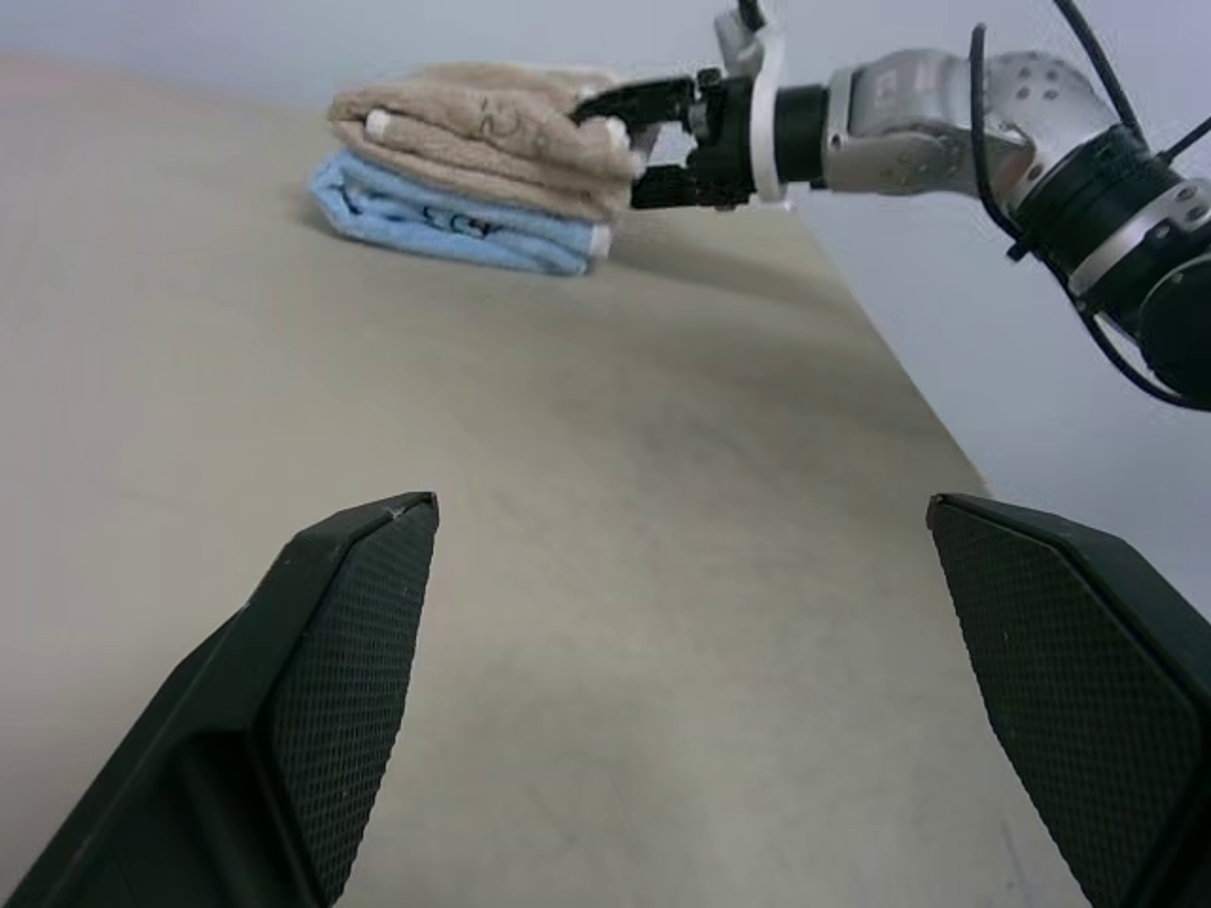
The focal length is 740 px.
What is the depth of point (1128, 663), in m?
0.064
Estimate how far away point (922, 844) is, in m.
0.165
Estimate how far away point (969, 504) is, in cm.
9.5
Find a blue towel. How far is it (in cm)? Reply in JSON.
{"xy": [375, 207], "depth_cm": 41.2}
